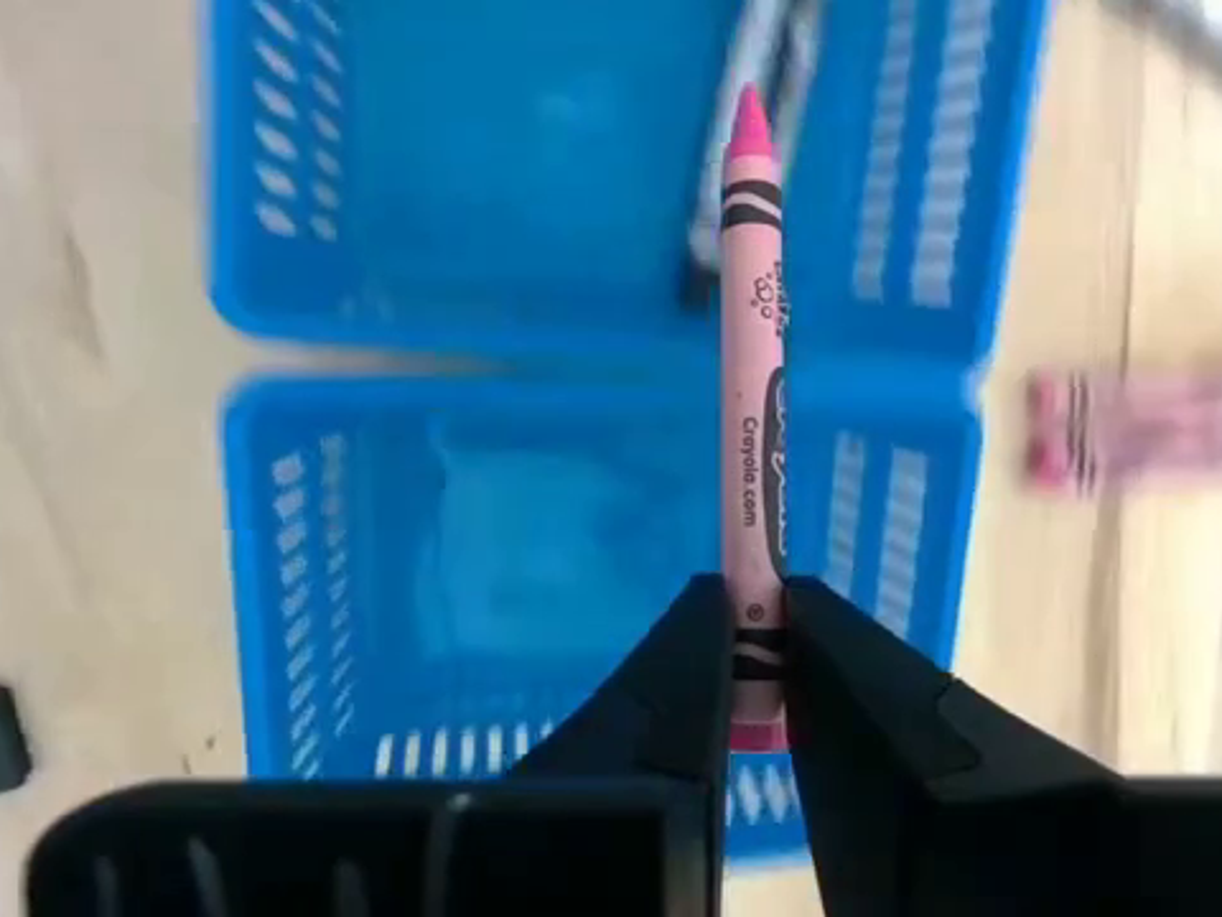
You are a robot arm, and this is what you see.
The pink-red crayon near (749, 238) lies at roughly 10.8 centimeters from the camera.
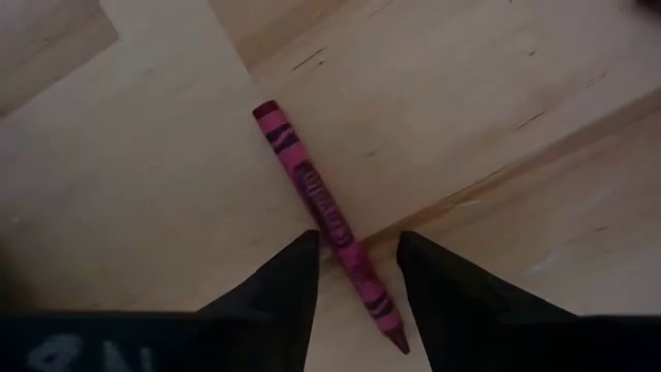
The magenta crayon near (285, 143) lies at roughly 9.1 centimeters from the camera.
